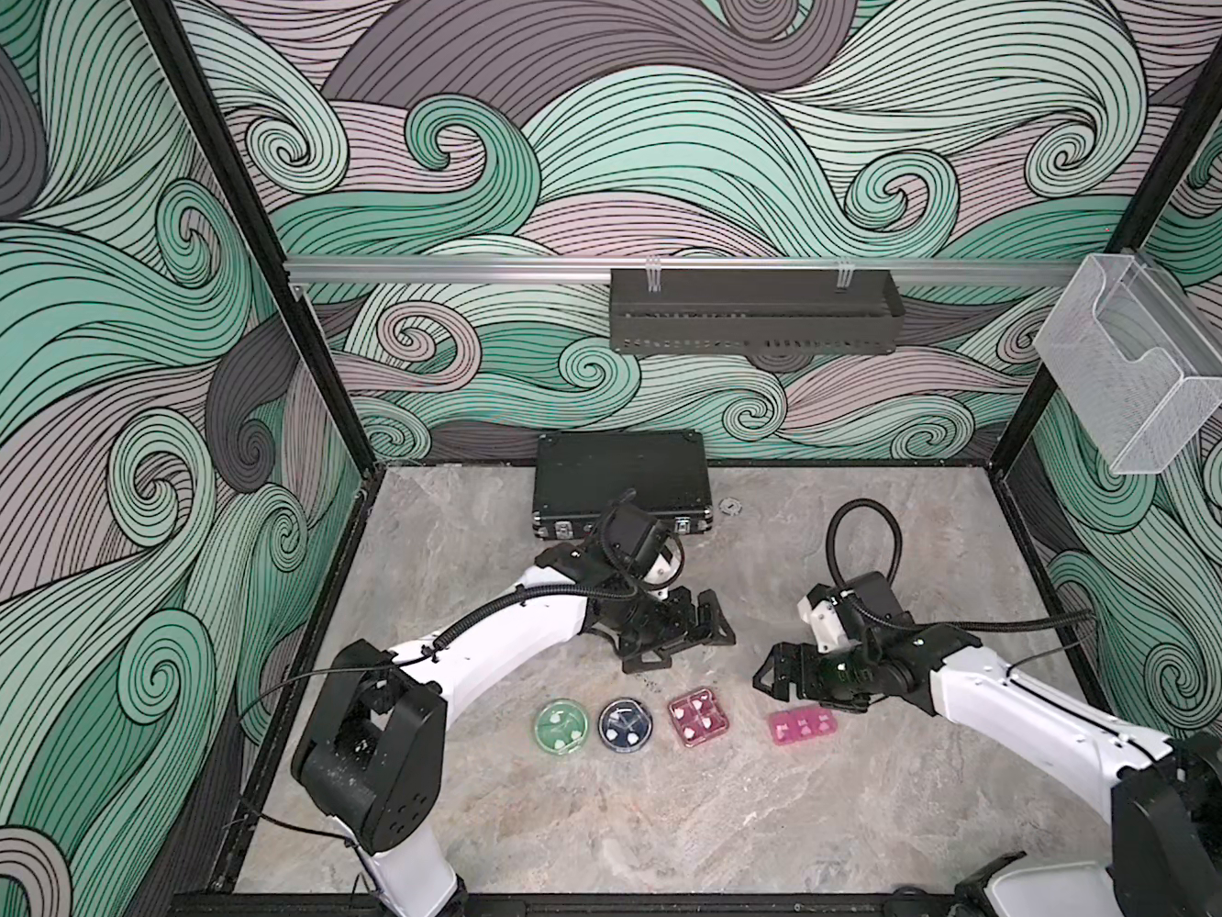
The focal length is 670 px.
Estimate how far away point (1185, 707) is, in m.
0.857
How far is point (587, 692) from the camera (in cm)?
94.7
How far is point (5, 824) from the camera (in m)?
0.581
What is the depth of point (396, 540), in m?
1.136
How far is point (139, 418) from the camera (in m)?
0.732
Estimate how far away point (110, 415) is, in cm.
69.4
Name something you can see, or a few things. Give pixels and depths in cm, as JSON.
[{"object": "dark pink square pillbox", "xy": [697, 716], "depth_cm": 91.1}, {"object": "round green pillbox", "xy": [561, 725], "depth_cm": 90.3}, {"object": "round dark blue pillbox", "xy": [623, 725], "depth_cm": 90.4}, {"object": "black hard carrying case", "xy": [659, 477], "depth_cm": 115.4}]
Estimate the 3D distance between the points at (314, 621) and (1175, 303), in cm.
130.4
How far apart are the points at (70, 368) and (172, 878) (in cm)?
58.0
